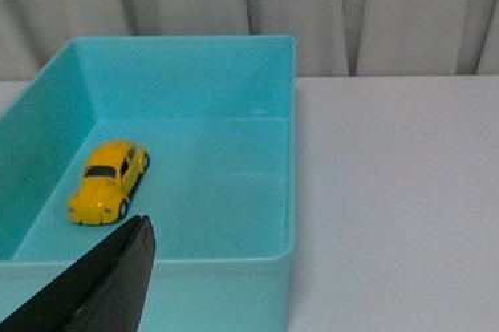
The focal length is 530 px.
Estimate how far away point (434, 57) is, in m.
0.664
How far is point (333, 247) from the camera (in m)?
0.445
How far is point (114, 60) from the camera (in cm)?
56.2
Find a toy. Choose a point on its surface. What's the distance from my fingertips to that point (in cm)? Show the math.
Where the fingertips would meet: pixel (356, 220), depth ≈ 10.2 cm
Toy: pixel (117, 164), depth ≈ 45.6 cm
Forward = object depth - fingertip depth = 45.6 - 10.2 = 35.4 cm
Right of the fingertips ≈ -17.5 cm
Down from the fingertips ≈ 2.6 cm
Straight-line distance = √(forward² + right² + down²) = √(35.4² + (-17.5)² + 2.6²) = 39.6 cm
